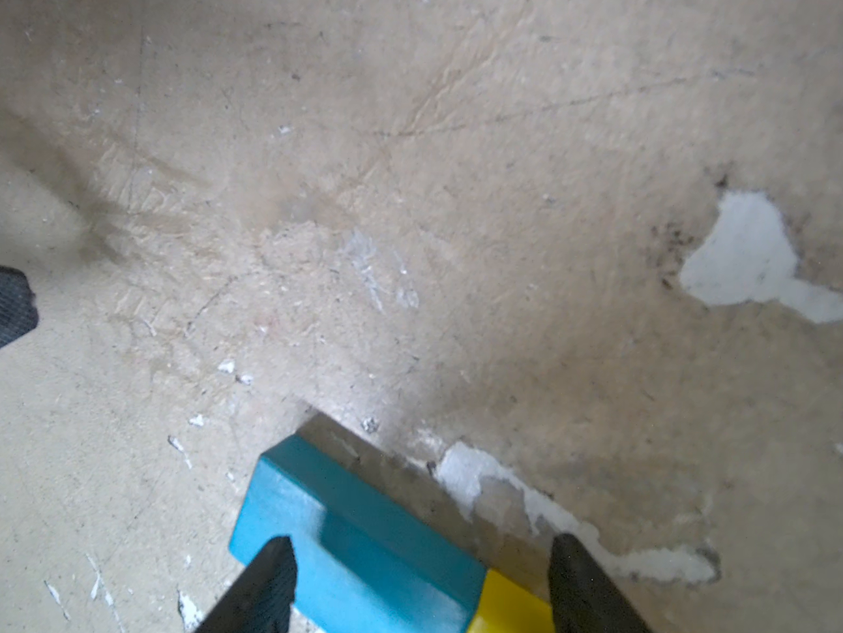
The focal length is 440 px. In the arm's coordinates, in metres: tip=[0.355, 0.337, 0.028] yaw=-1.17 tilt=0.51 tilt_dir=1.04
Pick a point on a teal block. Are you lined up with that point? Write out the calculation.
Teal block: pixel (336, 516)
Going straight down, the gripper lands at: (426, 548)
Offset right in the picture ~ -0.021 m
Offset up in the picture ~ 0.005 m
Picture right, in the arm's axes = (cos(yaw), sin(yaw)) = (cos(-1.17), sin(-1.17)) = (0.390, -0.921)
Picture up, in the arm's axes = (-sin(yaw), cos(yaw)) = (0.921, 0.390)
Move = offset right * picture right + offset up * picture up = -0.021 * (0.390, -0.921) + 0.005 * (0.921, 0.390) = (-0.004, 0.021) m
New position = tip + move = (0.355, 0.337) + (-0.004, 0.021) = (0.351, 0.358) m
Length of the move = sqrt((-0.004)**2 + 0.021**2) = 0.021 m
Lined up (within 0.02 m)? 0.021 >= 0.02, so no
